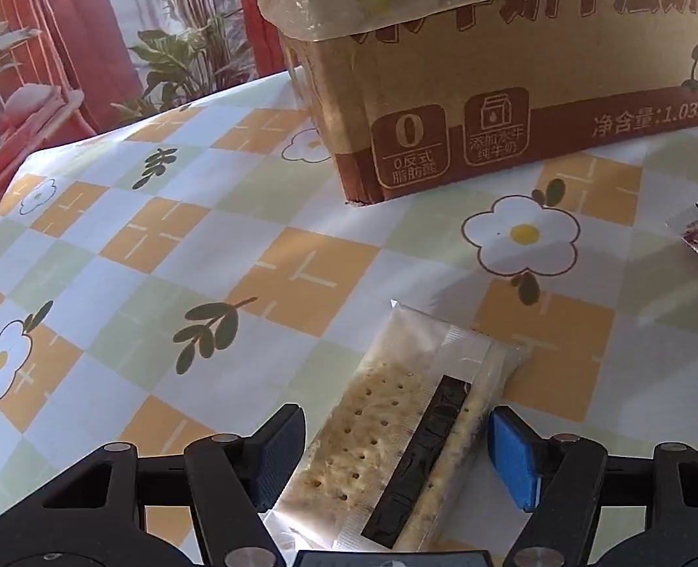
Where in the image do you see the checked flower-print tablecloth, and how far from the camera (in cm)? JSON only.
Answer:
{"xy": [154, 249], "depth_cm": 26.2}

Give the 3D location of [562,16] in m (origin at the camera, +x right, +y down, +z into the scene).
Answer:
(0.093, -0.123, 0.183)

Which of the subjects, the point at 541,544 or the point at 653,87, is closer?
the point at 541,544

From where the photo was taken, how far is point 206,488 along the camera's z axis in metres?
0.08

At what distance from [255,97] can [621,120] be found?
0.877 ft

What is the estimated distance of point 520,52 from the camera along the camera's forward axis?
0.20 m

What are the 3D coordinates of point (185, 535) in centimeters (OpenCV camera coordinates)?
(-6.1, 8.9, 15.3)

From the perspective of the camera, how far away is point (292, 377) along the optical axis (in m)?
0.19

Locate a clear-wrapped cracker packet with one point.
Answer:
(403, 446)

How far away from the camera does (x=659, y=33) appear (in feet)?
0.64

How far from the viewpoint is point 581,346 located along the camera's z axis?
175mm

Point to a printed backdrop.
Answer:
[10,20]

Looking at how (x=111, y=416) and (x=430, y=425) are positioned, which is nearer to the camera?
(x=430, y=425)

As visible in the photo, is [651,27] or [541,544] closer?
[541,544]

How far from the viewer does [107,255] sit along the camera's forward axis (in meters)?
0.27

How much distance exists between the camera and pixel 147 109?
30.44 inches

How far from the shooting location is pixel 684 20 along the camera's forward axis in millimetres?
189

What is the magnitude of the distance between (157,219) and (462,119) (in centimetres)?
18.4

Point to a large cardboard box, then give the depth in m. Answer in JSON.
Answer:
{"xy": [534, 132], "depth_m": 0.230}

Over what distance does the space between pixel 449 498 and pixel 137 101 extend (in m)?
0.82

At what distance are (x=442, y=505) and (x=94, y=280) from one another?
22.6cm
